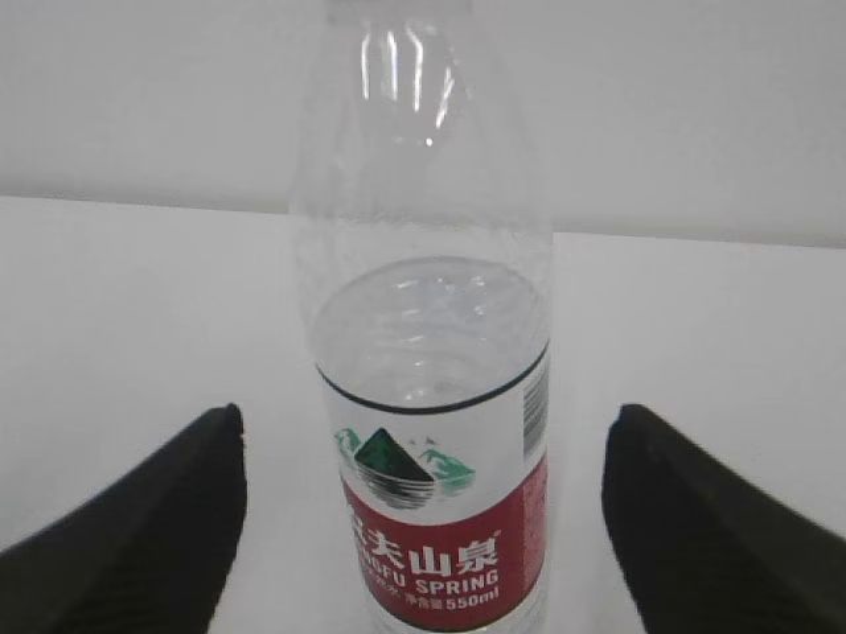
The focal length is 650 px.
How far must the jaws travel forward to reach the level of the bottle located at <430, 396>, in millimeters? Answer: The bottle located at <430, 396> is 22 mm ahead.
